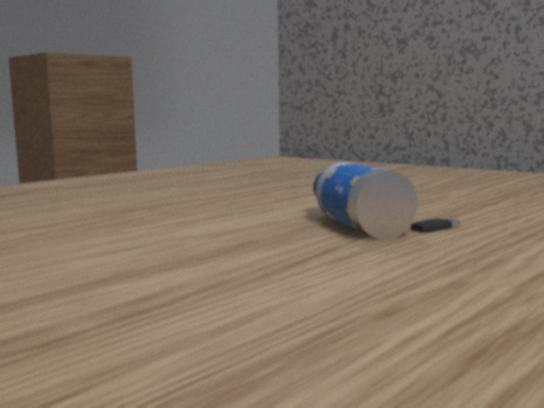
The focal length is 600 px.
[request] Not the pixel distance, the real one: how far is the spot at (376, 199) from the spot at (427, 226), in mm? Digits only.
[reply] 55
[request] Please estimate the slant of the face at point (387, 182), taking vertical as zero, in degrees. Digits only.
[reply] 0
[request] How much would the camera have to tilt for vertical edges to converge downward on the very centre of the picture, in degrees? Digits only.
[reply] 81
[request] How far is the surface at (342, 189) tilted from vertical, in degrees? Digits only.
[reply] 22
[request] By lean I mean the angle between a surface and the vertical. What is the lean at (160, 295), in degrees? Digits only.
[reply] 90
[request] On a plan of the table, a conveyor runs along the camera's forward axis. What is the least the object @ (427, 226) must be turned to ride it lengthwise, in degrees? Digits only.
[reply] 58
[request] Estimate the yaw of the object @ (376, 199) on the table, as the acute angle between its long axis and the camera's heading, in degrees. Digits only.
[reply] 18
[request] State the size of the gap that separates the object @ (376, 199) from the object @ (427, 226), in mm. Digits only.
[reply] 11
